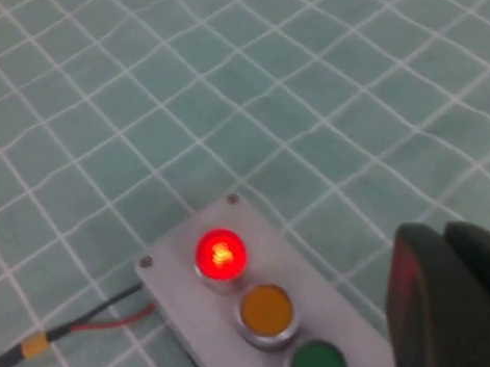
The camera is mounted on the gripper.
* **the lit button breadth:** 26 millimeters.
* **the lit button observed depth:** 322 millimeters.
